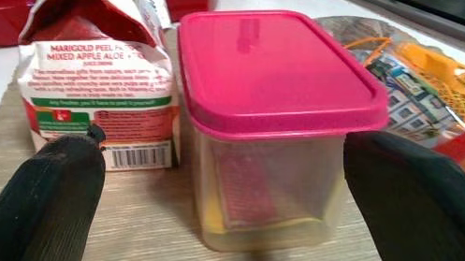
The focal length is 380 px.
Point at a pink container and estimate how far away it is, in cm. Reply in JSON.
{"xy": [277, 94], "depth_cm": 12.0}
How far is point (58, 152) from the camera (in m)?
0.08
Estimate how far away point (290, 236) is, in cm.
14.4
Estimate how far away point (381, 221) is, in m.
0.08
